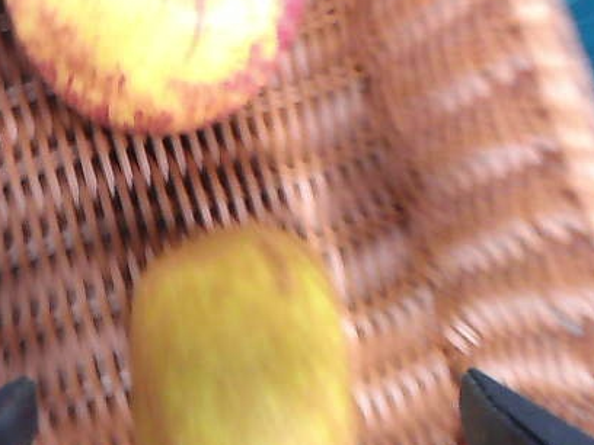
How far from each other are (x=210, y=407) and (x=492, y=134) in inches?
3.90

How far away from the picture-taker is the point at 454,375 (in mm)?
201

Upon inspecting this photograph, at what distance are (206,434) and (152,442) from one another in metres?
0.017

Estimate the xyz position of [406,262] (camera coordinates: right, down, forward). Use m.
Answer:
(0.034, 0.012, 0.206)

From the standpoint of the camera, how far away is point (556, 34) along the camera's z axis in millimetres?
164

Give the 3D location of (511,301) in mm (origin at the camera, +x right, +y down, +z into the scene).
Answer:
(57, 21, 180)

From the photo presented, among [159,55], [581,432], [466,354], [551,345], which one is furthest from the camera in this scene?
[466,354]

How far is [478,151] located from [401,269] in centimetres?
4.5

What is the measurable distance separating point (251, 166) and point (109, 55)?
0.228 ft

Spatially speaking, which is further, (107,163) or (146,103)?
(107,163)

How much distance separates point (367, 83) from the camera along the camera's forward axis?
0.692ft

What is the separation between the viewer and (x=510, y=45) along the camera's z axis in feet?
0.547

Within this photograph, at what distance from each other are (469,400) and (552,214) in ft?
0.216

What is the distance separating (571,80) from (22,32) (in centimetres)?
12.8

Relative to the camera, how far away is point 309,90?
209 mm

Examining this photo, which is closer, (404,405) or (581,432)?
(581,432)

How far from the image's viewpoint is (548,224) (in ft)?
0.549

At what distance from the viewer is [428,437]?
199 mm

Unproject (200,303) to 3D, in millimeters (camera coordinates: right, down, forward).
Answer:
(-21, 18, 143)

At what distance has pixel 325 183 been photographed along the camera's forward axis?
205mm

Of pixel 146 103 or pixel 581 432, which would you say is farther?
pixel 146 103

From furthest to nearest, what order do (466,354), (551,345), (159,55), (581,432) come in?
1. (466,354)
2. (551,345)
3. (159,55)
4. (581,432)

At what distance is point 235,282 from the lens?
0.144 m
